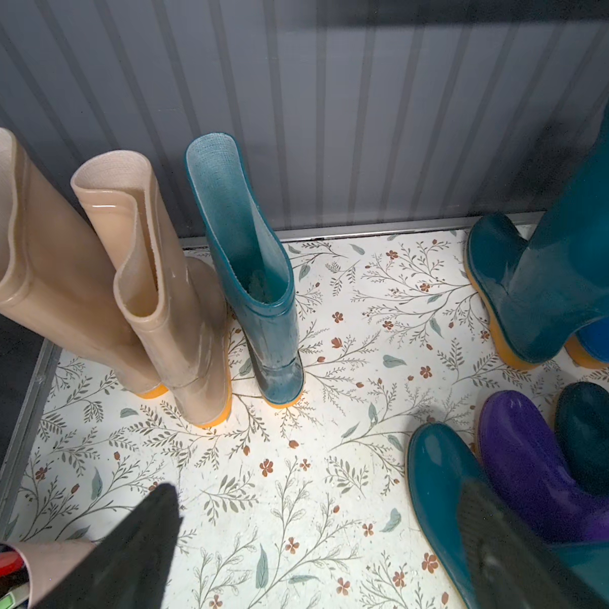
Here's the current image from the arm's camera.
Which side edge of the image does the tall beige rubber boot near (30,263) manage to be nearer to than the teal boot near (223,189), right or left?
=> Left.
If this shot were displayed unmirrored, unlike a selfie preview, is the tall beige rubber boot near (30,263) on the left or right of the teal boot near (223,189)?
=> Left.
